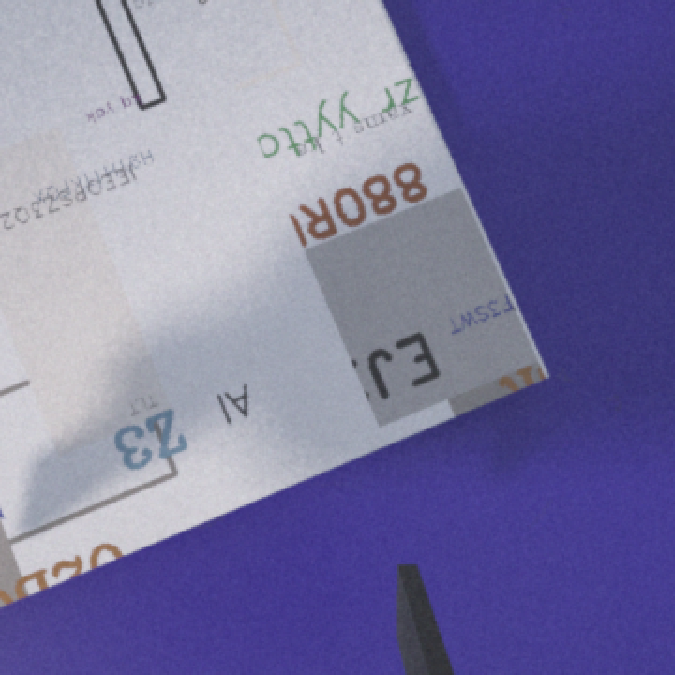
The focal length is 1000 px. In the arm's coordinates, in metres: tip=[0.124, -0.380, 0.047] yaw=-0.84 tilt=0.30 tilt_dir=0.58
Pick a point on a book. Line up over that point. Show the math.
Book: at (79, 265)
Spot straight below the gripper: (172, 575)
Gap right in the picture ≈ -0.018 m
Gap up in the picture ≈ 0.058 m
Picture right, in the arm's axes = (cos(yaw), sin(yaw)) = (cos(-0.84), sin(-0.84)) = (0.667, -0.745)
Picture up, in the arm's axes = (-sin(yaw), cos(yaw)) = (0.745, 0.667)
Move = gap right * picture right + gap up * picture up = -0.018 * (0.667, -0.745) + 0.058 * (0.745, 0.667) = (0.031, 0.052) m
Target = tip + move = (0.124, -0.380) + (0.031, 0.052) = (0.155, -0.328) m
Length of the move = sqrt(0.031^2 + 0.052^2) = 0.061 m
Lined up before moving (within 0.02 m)? 0.061 >= 0.02, so no
